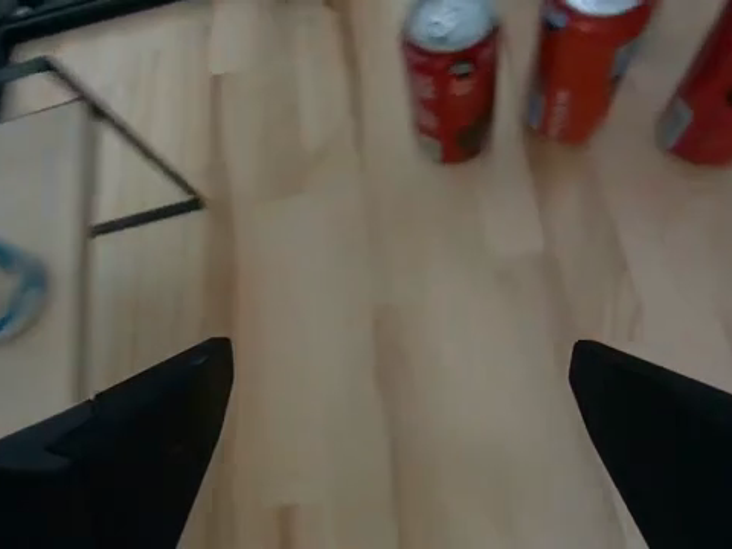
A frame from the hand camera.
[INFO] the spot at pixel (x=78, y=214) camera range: 272 millimeters.
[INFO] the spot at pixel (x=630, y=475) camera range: 88 millimeters.
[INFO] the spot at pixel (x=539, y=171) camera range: 387 millimeters.
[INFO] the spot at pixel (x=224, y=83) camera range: 481 millimeters.
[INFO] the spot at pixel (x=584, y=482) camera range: 310 millimeters.
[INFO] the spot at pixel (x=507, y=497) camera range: 315 millimeters.
